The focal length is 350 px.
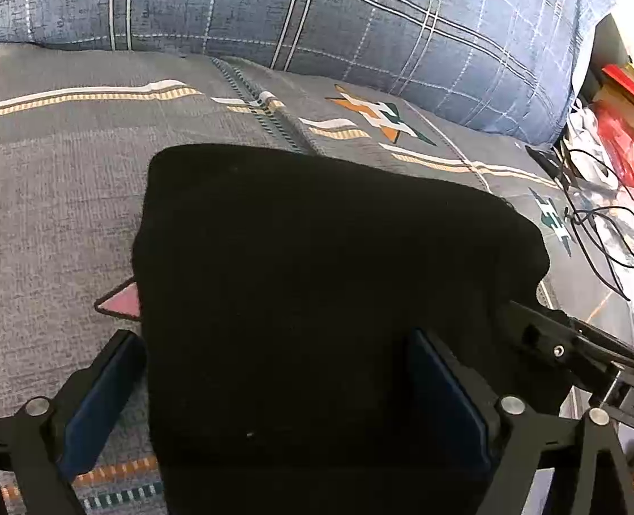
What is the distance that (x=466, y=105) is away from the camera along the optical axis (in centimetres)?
43.3

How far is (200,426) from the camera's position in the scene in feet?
0.294

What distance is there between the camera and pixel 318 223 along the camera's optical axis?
0.116m

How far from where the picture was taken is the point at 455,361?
9.5cm

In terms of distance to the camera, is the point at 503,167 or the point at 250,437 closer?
the point at 250,437

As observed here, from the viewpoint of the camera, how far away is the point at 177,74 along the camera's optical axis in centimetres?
20.9

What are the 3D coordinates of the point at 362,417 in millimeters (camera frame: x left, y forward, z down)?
(-15, 104, 52)

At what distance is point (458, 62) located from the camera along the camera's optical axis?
36.3cm

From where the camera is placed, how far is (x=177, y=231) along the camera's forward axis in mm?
106

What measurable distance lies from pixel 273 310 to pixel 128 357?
48mm

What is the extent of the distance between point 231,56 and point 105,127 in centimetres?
16.6

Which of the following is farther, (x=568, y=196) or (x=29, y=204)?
(x=568, y=196)

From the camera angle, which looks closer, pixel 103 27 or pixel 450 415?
pixel 450 415

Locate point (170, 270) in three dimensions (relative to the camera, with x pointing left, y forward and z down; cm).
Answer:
(4.6, 10.2, 0.5)

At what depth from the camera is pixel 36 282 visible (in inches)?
3.93

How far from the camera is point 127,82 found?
18.1cm

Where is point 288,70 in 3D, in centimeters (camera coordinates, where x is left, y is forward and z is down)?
(2.5, 31.2, -18.6)

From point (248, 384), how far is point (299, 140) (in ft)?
0.513

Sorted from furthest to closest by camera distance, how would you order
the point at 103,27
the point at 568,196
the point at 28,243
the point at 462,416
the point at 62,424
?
the point at 568,196, the point at 103,27, the point at 28,243, the point at 462,416, the point at 62,424

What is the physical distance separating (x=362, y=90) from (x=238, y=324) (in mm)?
321

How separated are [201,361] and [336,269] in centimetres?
5.2

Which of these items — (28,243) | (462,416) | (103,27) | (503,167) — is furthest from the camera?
(503,167)

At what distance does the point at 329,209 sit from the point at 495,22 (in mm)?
429
